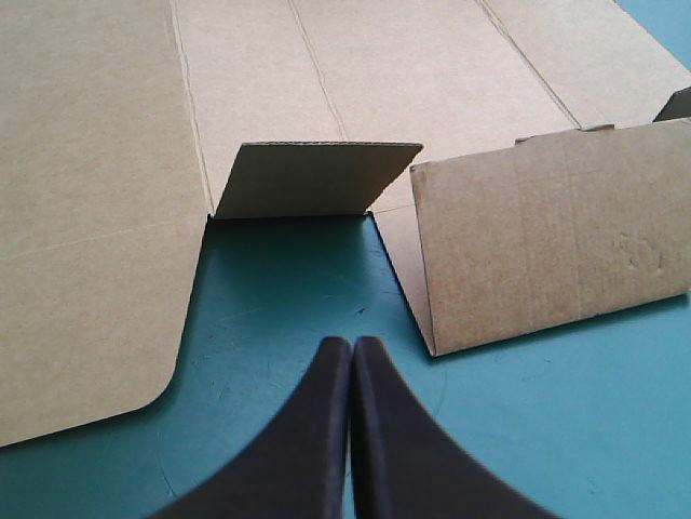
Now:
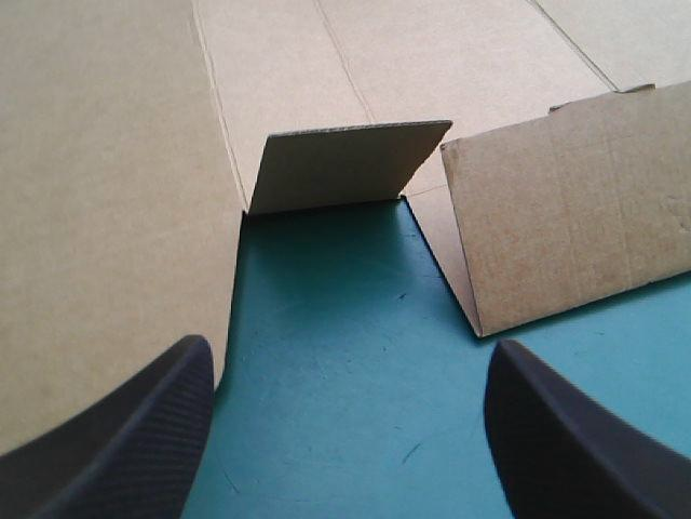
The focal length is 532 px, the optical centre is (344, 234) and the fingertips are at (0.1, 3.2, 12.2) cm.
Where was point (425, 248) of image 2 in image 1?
[388, 264]
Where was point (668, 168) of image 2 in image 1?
[622, 206]
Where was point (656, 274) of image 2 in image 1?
[604, 307]
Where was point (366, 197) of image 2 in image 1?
[333, 211]
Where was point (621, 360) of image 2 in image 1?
[565, 388]
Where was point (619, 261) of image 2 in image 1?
[570, 292]
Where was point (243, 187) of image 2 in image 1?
[210, 191]
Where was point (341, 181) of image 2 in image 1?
[310, 194]
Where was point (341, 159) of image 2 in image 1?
[312, 172]
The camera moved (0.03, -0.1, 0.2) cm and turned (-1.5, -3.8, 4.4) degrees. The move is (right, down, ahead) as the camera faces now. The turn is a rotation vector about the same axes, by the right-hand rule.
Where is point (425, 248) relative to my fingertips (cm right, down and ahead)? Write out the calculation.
Match in image 1: (388, 264)
Lens distortion: small
Without the rotation = (388, 264) rotated by (1.5, 3.8, -4.4) degrees = (425, 245)
Shift in y = 245 - 248 = -3 px, too small to triangulate
Depth ≈ 31.0 cm
Right of the camera = (x - centre x) · depth / focal length = (425 - 344) · 31.0 / 532 = 4.7 cm
Down from the camera = (y - centre y) · depth / focal length = (248 - 234) · 31.0 / 532 = 0.8 cm
Offset = (right, down, depth) - fingertips = (4.7, 0.8, 31.0) - (0.1, 3.2, 12.2) = (4.6, -2.4, 18.8) cm
Between the fingers? no
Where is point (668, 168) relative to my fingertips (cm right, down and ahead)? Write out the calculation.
Match in image 1: (622, 206)
Lens distortion: small
Without the rotation = (622, 206) rotated by (1.5, 3.8, -4.4) degrees = (666, 167)
Shift in x = 666 - 668 = -2 px, too small to triangulate
Depth ≈ 27.6 cm
Right of the camera ≈ 16.6 cm
Down from the camera ≈ -3.4 cm
Offset = (right, down, depth) - fingertips = (16.6, -3.4, 27.6) - (0.1, 3.2, 12.2) = (16.5, -6.6, 15.4) cm
Between the fingers? no
